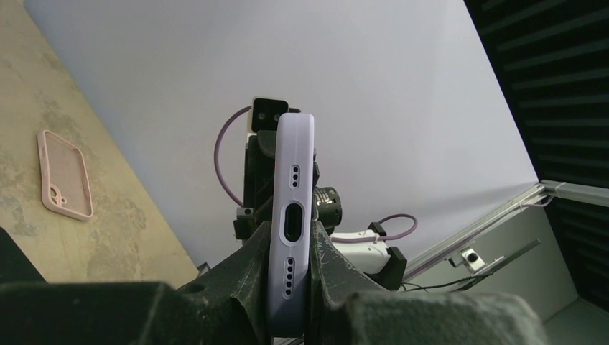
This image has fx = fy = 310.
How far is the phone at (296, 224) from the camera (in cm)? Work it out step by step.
Real size ≈ 1.2 cm
Edges: (272, 224), (310, 225)
Size in the image = sqrt((310 - 272)^2 + (225 - 224)^2) = 38 px
Distance = focal length * real size / size in the image = 310 * 1.2 / 38 = 9.8 cm
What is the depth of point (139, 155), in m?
0.740
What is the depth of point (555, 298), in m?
2.741
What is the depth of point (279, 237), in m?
0.093
